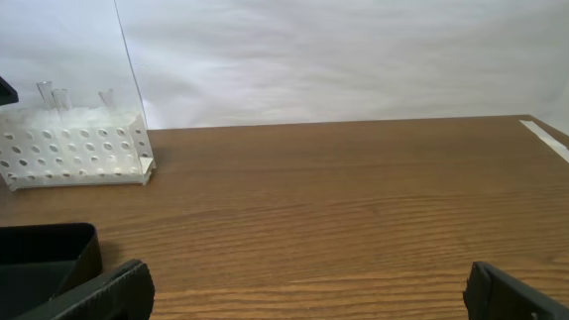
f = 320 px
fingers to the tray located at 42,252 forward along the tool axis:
14 cm
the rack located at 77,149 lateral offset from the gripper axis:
left: 31 cm
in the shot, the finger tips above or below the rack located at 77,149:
below
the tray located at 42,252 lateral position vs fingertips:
left: 28 cm
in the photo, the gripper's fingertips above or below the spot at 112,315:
above
